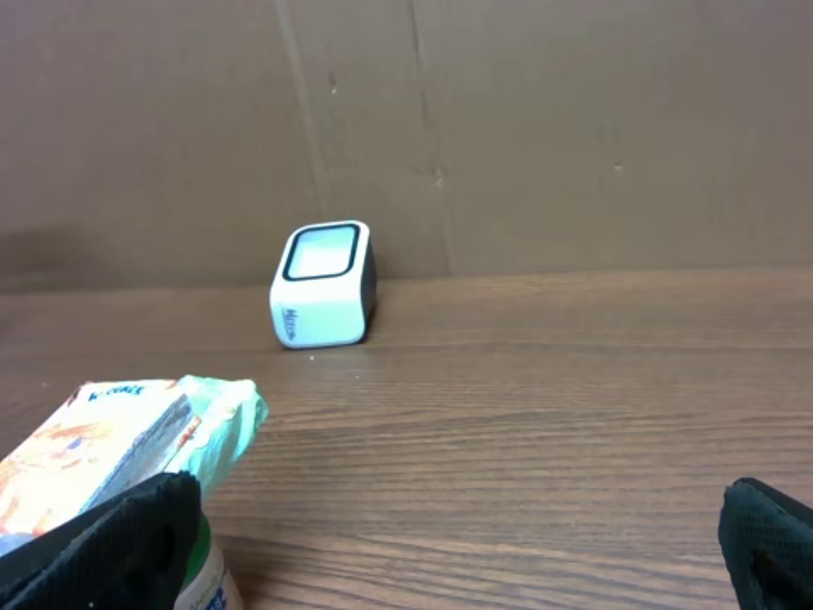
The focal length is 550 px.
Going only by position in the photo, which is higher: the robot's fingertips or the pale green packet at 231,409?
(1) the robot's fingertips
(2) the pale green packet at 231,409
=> 2
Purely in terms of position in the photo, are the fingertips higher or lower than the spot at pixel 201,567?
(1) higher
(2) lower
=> 1
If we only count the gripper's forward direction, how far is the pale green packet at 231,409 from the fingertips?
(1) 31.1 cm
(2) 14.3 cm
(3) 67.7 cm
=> 2
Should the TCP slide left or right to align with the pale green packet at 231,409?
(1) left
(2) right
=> 1
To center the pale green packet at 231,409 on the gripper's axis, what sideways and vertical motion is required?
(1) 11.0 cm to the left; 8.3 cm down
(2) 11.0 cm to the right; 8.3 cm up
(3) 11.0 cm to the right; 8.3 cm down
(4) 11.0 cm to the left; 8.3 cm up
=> 1
